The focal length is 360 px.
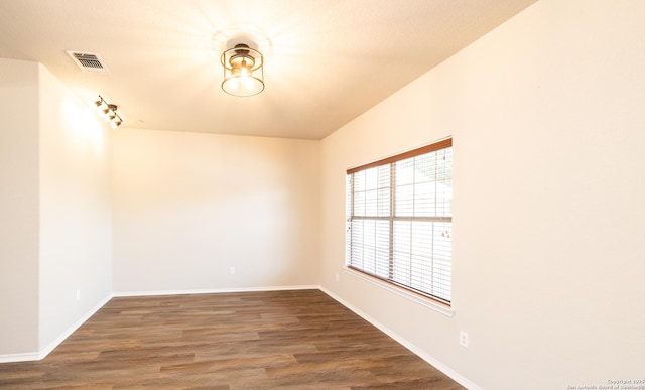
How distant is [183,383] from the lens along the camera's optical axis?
2666 millimetres

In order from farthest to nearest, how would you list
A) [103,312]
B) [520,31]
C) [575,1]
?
[103,312] → [520,31] → [575,1]

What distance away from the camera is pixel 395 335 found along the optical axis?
359cm

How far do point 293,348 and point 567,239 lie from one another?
8.18 ft

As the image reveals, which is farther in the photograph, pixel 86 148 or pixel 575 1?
pixel 86 148

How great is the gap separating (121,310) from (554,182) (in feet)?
16.0

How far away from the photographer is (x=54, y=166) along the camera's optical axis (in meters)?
3.32

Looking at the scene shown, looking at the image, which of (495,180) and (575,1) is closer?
(575,1)

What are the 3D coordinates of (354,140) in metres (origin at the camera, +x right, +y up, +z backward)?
(0.42, 0.73, -4.77)

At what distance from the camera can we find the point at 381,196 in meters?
4.18

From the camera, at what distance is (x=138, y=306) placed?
15.6 feet

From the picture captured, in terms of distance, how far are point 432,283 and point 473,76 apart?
68.9 inches

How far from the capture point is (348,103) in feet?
13.4

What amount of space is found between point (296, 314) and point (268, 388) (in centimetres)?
186

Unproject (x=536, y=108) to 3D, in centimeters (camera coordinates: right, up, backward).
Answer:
(126, 51, -210)

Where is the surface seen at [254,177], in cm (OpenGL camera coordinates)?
(-113, 28, -591)

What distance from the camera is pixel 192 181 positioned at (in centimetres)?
564

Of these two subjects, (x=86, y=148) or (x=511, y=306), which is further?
(x=86, y=148)

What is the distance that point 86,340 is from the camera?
3535mm

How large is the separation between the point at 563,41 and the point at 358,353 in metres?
2.81

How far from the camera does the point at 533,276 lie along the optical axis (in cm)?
210

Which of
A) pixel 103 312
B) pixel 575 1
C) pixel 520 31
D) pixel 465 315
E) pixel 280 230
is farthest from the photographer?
pixel 280 230

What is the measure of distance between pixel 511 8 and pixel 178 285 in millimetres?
5394
